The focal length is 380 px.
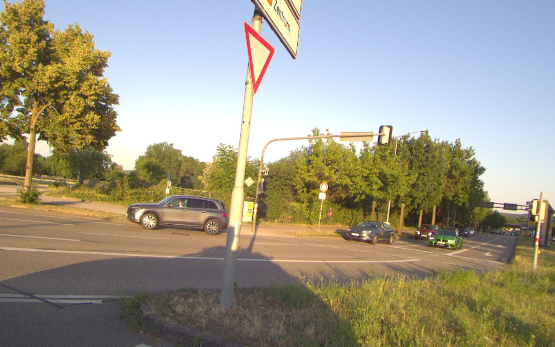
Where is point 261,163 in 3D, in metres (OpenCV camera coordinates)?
(-1.46, -0.79, 32.97)

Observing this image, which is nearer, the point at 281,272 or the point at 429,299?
the point at 429,299

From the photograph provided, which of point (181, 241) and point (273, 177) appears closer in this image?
point (181, 241)

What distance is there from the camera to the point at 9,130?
62.9ft

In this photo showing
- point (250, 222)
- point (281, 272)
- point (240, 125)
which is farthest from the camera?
point (250, 222)

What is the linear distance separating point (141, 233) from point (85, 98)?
9.03 metres

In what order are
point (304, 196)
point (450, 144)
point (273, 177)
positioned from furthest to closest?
point (450, 144), point (304, 196), point (273, 177)

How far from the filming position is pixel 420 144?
135ft

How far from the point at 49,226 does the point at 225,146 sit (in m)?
21.0

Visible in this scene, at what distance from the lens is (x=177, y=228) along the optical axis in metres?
16.6

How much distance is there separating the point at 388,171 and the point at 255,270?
2519 cm

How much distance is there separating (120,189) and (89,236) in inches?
932

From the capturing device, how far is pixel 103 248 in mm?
9346

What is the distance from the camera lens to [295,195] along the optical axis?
40.2 metres

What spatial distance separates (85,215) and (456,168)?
171 feet

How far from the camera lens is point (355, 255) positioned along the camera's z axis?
1581cm

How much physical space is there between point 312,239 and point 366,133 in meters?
7.31

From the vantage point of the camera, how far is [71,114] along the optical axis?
17975mm

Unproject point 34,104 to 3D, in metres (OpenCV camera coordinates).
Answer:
(-12.95, -3.56, 19.85)

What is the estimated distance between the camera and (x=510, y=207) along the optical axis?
254 ft

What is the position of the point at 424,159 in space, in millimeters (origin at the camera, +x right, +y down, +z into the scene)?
(15004, -1271, 40803)

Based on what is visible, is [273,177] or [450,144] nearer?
[273,177]

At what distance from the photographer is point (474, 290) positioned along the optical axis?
8.39 metres
